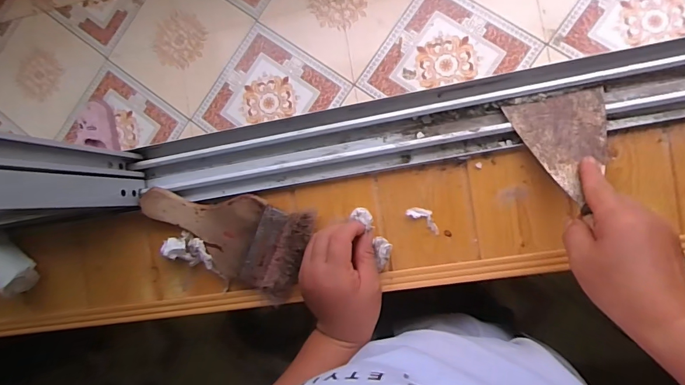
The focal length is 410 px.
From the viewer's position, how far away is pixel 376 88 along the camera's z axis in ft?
4.43

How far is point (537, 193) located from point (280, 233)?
0.862ft

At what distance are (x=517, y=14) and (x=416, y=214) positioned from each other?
1115 mm

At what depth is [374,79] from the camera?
1346 millimetres

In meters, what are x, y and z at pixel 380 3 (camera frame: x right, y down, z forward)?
(0.123, -0.614, 1.332)

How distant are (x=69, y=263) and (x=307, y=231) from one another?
31.6 cm

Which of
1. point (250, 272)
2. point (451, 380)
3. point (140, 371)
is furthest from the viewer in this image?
point (140, 371)

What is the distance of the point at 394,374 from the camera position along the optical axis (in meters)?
0.27

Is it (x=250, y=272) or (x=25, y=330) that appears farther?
(x=25, y=330)

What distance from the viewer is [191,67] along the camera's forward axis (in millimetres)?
1443

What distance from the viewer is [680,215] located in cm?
40.3

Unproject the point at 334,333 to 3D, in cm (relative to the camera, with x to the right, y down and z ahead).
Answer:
(-0.9, 14.0, 41.2)

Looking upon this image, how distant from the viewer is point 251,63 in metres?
1.40

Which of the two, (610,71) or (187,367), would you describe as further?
(187,367)

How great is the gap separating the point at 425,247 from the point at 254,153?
21.8cm

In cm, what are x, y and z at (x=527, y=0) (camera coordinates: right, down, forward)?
(56.0, -58.5, 126.5)

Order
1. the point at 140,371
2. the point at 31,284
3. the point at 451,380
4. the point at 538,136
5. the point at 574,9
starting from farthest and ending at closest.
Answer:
the point at 140,371
the point at 574,9
the point at 31,284
the point at 538,136
the point at 451,380

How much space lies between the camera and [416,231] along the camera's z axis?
0.44 meters

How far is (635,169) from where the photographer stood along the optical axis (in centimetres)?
40.2

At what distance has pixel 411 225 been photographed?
1.435ft

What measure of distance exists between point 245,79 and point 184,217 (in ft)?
3.47

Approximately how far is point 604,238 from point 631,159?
0.450ft

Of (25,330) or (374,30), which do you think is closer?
(25,330)
